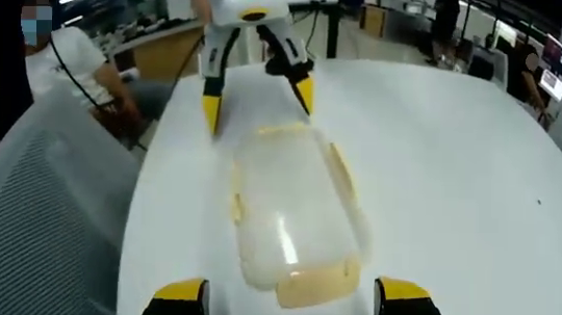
the container @ column 291, row 212_width	4.6in
